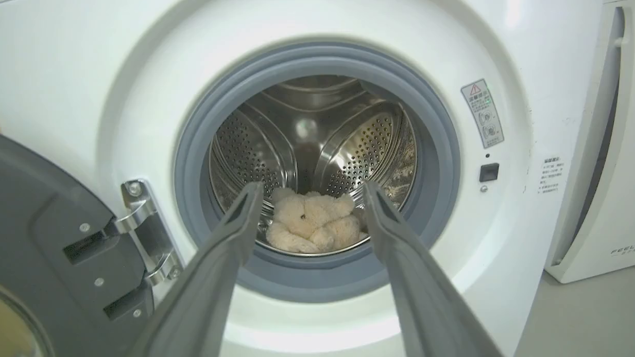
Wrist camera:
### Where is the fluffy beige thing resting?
It is lying in the bottom of the metal drum.

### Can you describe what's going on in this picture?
A white front-loading washing machine stands with its round door swung open to the left. A fluffy beige item, which looks like a soft toy, lies inside the perforated steel drum. Two dark gripper fingers reach in from the bottom of the view toward the opening.

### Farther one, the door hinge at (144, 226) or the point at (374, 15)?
The door hinge at (144, 226).

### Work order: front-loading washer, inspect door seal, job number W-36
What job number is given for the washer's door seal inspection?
W-36

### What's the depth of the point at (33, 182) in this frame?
19.5 cm.

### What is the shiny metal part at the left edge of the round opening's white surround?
A metal door hinge

